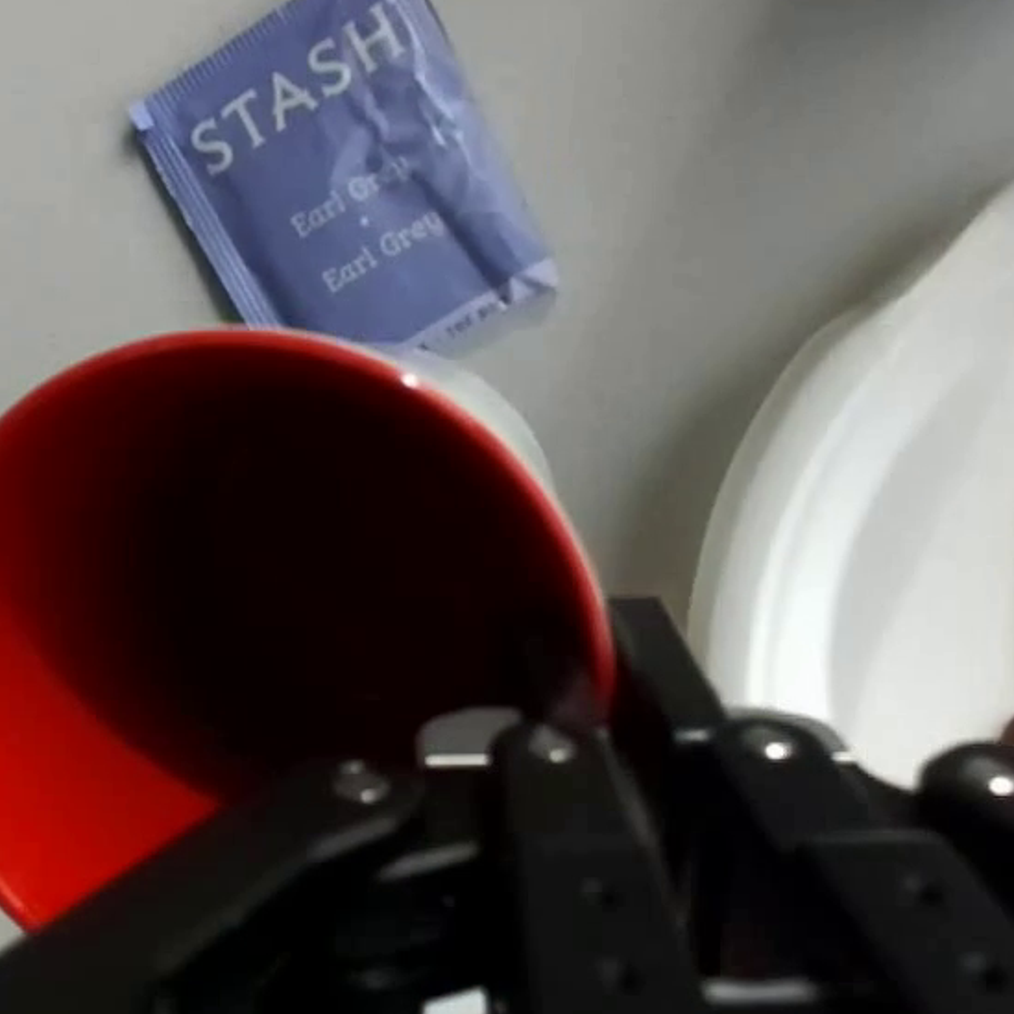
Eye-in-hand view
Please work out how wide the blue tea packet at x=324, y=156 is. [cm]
6.2

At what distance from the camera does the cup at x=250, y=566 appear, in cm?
23.6

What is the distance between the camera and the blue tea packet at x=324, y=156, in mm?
272

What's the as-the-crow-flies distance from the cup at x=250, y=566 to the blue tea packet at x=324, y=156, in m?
0.090

